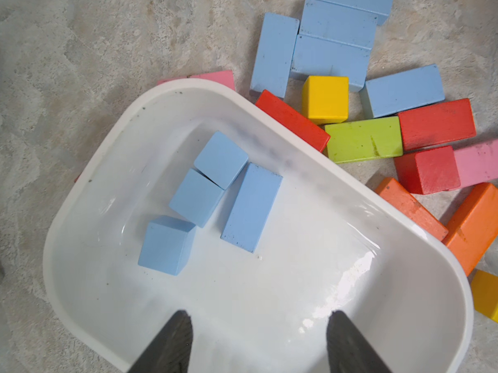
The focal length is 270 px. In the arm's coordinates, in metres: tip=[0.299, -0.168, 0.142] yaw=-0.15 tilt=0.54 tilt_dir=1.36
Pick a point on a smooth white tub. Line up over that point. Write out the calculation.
Smooth white tub: at (81, 290)
Where the gripper would land: (255, 247)
Error right in the picture: about -0.110 m
Error up in the picture: about -0.018 m
Picture right, in the arm's axes = (cos(yaw), sin(yaw)) = (cos(-0.15), sin(-0.15)) = (0.989, -0.149)
Picture up, in the arm's axes = (-sin(yaw), cos(yaw)) = (0.149, 0.989)
Move = error right * picture right + error up * picture up = -0.110 * (0.989, -0.149) + (-0.018) * (0.149, 0.989) = (-0.111, -0.001) m
Goal = tip + move = (0.299, -0.168) + (-0.111, -0.001) = (0.188, -0.169) m
Distance to move = sqrt((-0.111)^2 + (-0.001)^2) = 0.111 m
Already lined up (within 0.02 m)? 0.111 >= 0.02, so no
